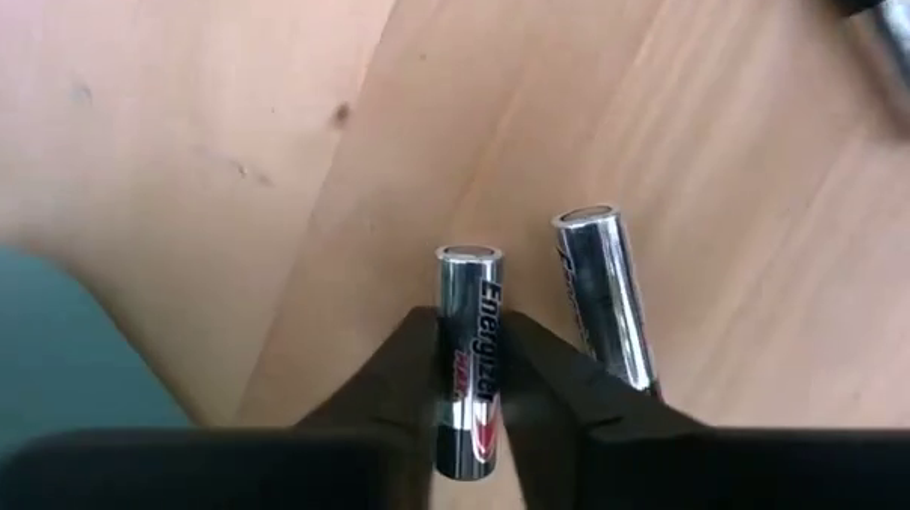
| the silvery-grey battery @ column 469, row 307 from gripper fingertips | 2 centimetres |
